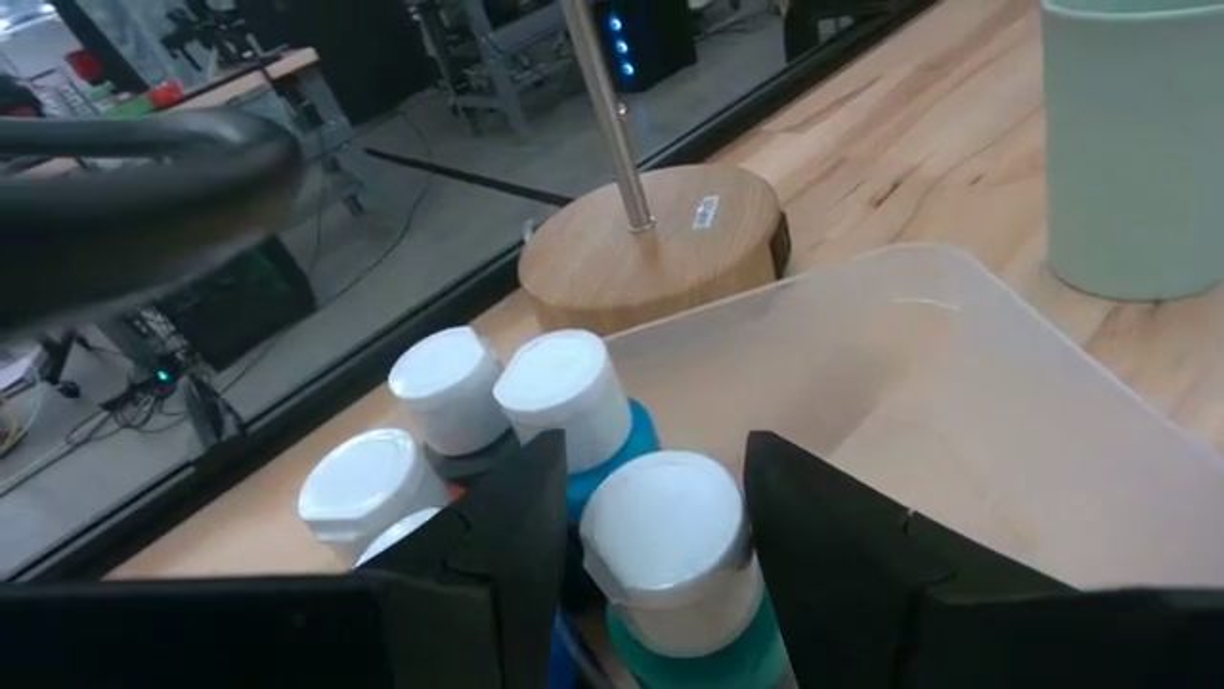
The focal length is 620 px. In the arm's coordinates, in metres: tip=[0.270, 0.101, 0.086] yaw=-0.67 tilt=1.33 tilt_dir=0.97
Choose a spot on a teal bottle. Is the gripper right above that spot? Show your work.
Teal bottle: pixel (668, 555)
Where the gripper would land: (673, 458)
Error right in the picture ≈ -0.002 m
Error up in the picture ≈ -0.020 m
Picture right, in the arm's axes = (cos(yaw), sin(yaw)) = (cos(-0.67), sin(-0.67)) = (0.784, -0.621)
Picture up, in the arm's axes = (-sin(yaw), cos(yaw)) = (0.621, 0.784)
Move = error right × picture right + error up × picture up = -0.002 × (0.784, -0.621) + (-0.020) × (0.621, 0.784) = (-0.014, -0.014) m
Goal = tip + move = (0.270, 0.101) + (-0.014, -0.014) = (0.256, 0.087) m
Length of the move = √((-0.014)² + (-0.014)²) = 0.01980 m
Lined up (within 0.02 m)? 0.01980 < 0.02, so yes
